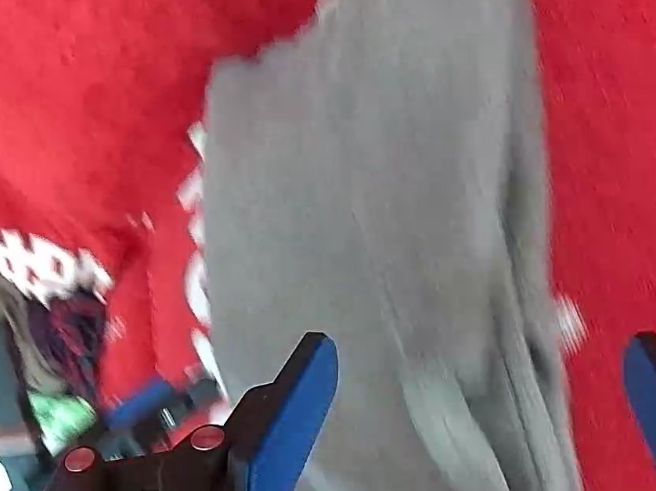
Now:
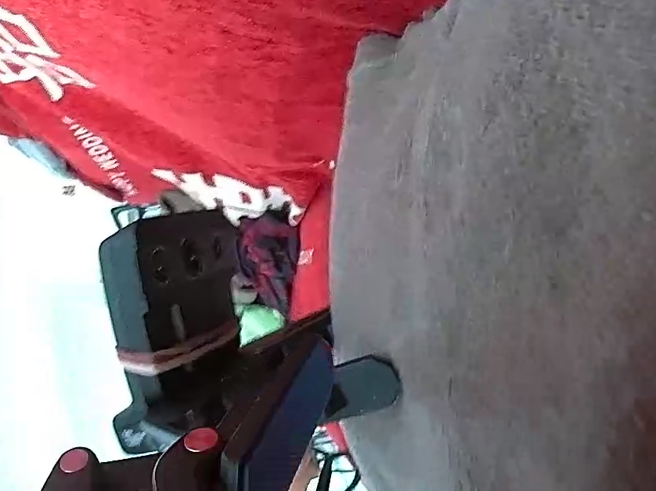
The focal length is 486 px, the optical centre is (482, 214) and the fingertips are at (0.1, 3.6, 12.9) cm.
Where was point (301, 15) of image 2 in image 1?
[188, 35]
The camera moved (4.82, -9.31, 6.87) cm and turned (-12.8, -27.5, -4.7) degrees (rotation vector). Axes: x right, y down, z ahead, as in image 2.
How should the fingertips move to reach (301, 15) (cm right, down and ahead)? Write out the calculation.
In image 1: (188, 35)
Lens distortion: too large to triangulate
Estimated depth ≈ 23.5 cm
Right of the camera ≈ -9.9 cm
Down from the camera ≈ -10.8 cm
Offset = (right, down, depth) − fingertips = (-9.9, -10.8, 23.5) − (0.1, 3.6, 12.9) = (-10.0, -14.4, 10.6) cm
If I closed now, would that point be between the fingertips? no
